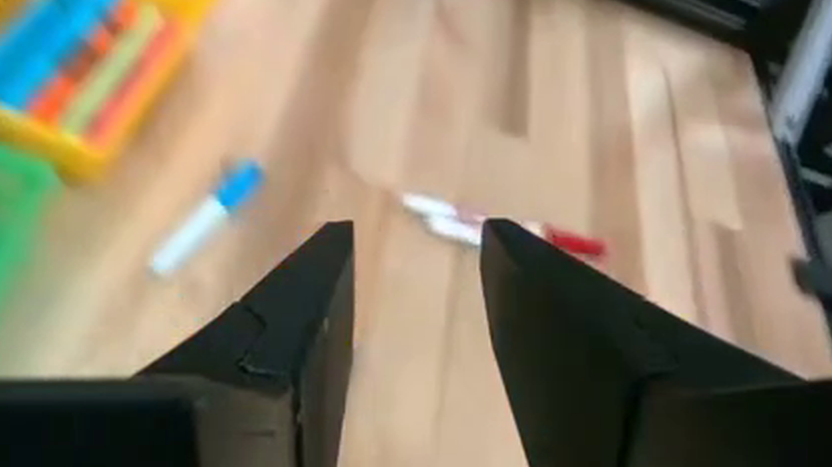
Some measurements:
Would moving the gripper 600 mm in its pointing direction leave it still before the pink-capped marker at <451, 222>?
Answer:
No
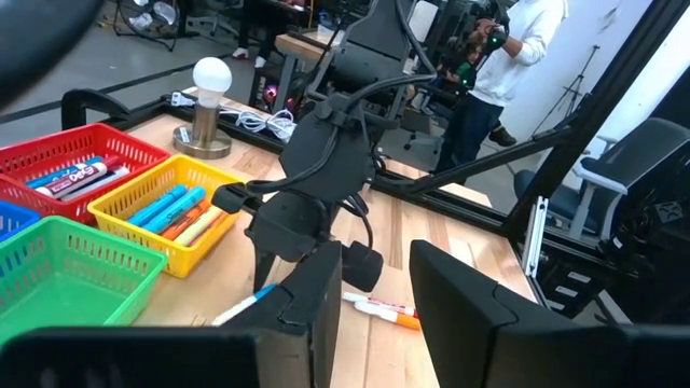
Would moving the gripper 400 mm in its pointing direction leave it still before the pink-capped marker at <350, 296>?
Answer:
No
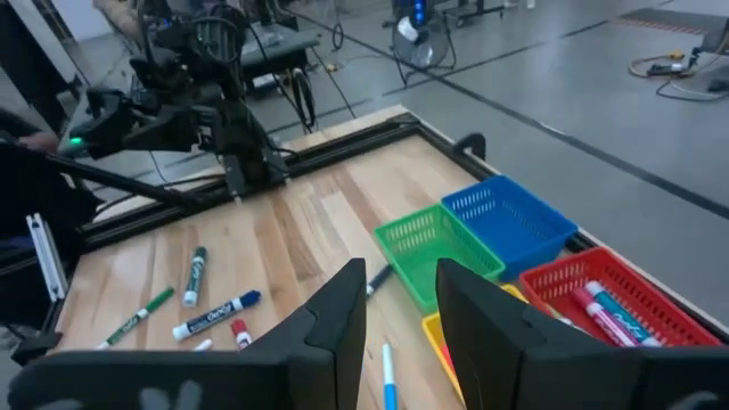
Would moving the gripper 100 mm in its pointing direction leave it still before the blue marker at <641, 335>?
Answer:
Yes
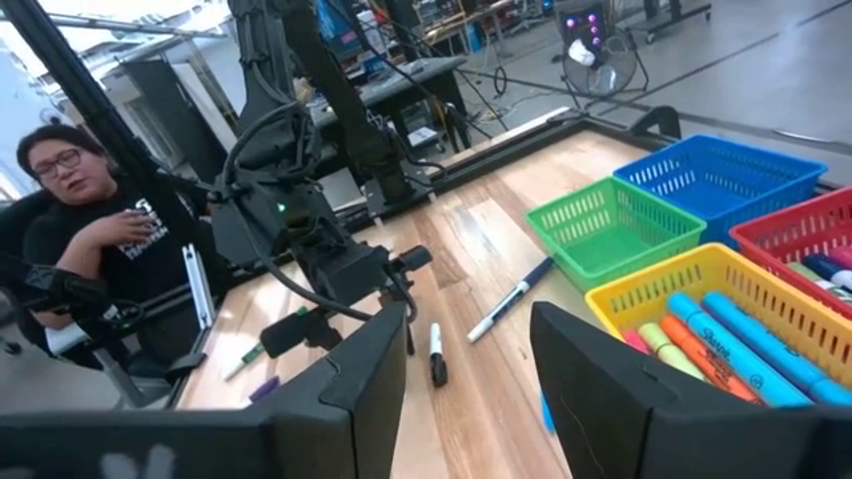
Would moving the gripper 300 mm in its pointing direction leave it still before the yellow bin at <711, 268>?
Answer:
No
